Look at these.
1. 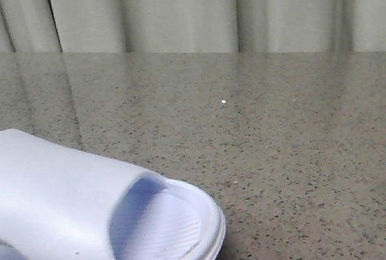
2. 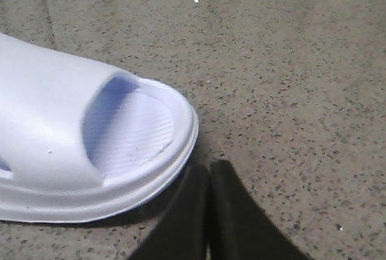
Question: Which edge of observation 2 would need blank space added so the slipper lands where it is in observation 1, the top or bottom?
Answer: top

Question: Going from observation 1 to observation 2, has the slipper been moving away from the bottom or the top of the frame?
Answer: the bottom

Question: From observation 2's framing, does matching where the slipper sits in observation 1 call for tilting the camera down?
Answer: no

